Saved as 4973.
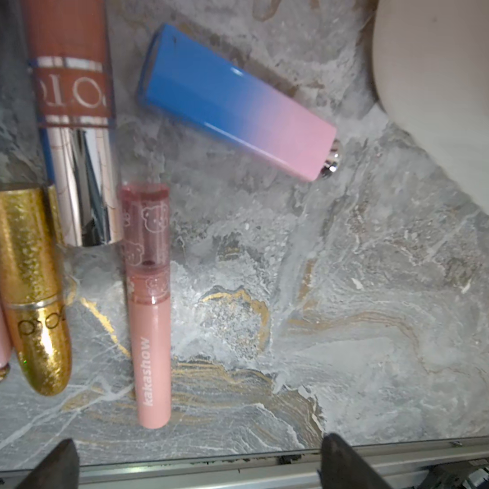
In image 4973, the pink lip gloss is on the left.
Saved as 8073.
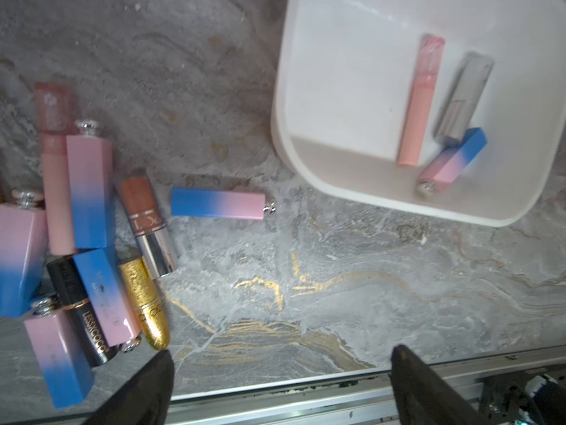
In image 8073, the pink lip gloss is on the right.
